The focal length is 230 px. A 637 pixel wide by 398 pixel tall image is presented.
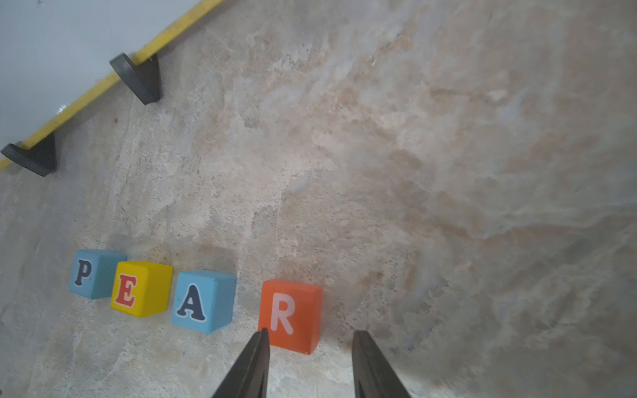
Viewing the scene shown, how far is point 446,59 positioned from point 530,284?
11.1 cm

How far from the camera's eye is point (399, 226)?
0.402 feet

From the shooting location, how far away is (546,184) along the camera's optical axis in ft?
0.35

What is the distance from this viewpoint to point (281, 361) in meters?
0.13

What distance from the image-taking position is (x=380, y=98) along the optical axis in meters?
0.14

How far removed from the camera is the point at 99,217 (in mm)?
194

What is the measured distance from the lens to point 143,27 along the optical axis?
161mm

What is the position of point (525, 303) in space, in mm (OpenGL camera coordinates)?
(91, -43, -103)

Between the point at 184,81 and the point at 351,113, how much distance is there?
14.3 centimetres

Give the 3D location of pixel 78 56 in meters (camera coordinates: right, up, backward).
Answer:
(-0.172, 0.095, -0.162)

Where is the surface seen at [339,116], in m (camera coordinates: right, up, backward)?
(0.013, 0.046, -0.143)

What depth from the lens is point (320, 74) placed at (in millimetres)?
151

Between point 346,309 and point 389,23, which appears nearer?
point 346,309

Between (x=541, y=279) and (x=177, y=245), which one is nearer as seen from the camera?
(x=541, y=279)

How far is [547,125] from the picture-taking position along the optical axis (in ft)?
0.37

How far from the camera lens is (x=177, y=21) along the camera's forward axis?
0.16m

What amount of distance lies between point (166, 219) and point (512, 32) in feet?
0.78

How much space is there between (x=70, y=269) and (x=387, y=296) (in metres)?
0.27

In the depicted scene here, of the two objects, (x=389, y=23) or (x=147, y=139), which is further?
(x=147, y=139)

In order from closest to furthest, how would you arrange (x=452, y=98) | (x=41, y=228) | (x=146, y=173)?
1. (x=452, y=98)
2. (x=146, y=173)
3. (x=41, y=228)

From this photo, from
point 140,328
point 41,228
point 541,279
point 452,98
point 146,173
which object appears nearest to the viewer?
point 541,279

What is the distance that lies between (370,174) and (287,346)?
9.5cm

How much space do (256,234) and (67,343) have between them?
20.3 cm
